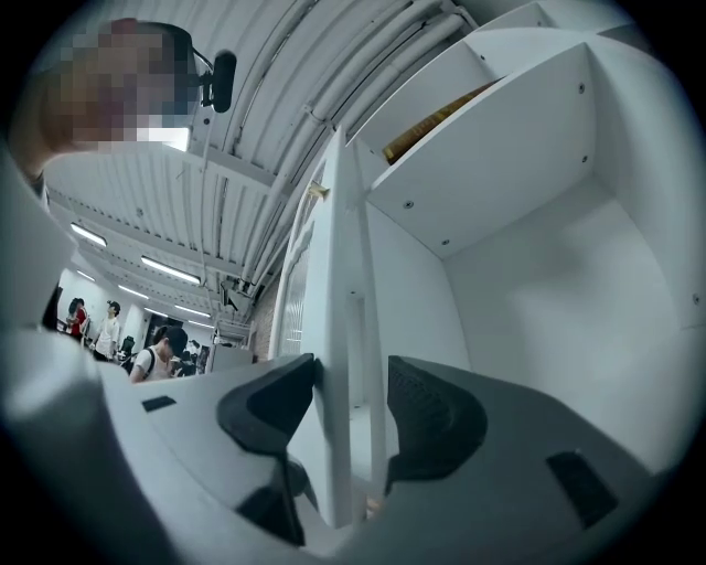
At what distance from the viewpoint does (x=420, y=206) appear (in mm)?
230

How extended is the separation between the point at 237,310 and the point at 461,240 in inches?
144.02

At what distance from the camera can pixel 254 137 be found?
1.033m

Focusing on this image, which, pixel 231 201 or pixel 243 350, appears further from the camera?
pixel 243 350

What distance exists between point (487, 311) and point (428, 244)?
0.169 meters

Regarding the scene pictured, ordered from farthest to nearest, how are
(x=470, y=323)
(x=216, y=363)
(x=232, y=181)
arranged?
(x=216, y=363)
(x=232, y=181)
(x=470, y=323)

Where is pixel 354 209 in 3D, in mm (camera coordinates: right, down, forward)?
(2, -83, 192)

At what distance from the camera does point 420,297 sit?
218 millimetres

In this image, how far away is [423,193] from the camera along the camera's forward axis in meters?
0.210

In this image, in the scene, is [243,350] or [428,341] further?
[243,350]

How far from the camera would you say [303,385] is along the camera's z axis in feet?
0.260

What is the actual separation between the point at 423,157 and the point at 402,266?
0.139 metres

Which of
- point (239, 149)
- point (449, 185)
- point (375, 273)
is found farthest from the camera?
point (239, 149)

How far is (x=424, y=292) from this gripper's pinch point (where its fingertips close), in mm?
167

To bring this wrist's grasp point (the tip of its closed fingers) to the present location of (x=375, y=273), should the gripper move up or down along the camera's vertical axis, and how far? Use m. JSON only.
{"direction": "up", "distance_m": 0.058}

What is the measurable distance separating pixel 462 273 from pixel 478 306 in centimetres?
7.6

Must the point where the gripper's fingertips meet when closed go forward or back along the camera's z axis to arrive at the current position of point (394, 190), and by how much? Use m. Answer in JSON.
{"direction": "forward", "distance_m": 0.100}

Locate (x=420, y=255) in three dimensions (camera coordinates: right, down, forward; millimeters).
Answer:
(117, -39, 274)

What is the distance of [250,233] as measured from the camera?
200.3 cm

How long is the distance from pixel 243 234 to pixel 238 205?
0.499 m

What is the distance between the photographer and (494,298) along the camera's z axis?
0.249 metres

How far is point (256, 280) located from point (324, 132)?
209.3 cm

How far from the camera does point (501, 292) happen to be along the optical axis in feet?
0.794

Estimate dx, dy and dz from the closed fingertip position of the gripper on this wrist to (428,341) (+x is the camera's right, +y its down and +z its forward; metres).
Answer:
(0.097, 0.023, 0.075)

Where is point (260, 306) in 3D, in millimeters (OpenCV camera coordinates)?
(-1563, 482, 2605)

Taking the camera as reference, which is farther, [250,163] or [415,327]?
[250,163]

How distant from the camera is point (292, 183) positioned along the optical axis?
4.594 ft
